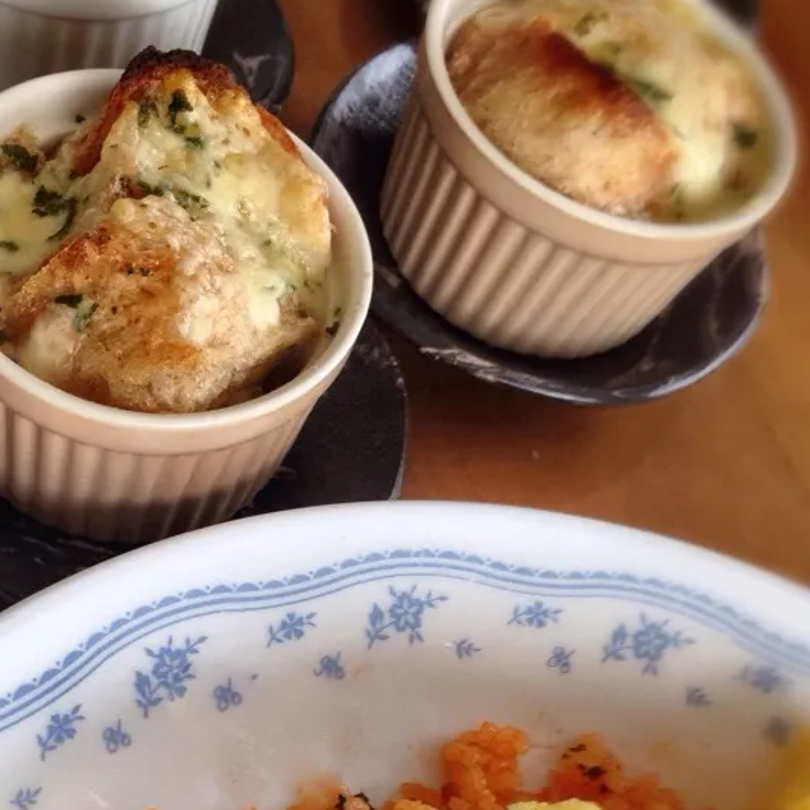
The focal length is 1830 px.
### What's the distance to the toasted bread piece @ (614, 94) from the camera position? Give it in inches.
It's about 15.9 in away.

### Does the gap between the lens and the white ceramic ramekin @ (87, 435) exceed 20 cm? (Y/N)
Y.

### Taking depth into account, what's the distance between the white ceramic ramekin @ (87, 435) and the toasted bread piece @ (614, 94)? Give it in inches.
Around 5.9 in.

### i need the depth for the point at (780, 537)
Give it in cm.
That's 45.5 cm.

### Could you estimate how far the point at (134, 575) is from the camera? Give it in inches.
Roughly 13.4 in.

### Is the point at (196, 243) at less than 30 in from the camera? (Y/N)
Y.

